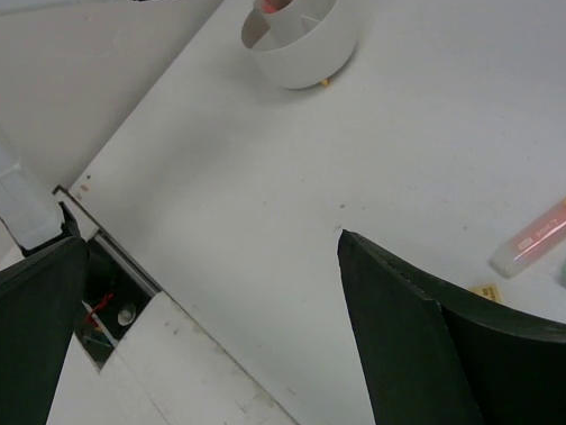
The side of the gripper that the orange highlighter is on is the right.
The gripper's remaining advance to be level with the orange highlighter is one hundred thirty-one millimetres.
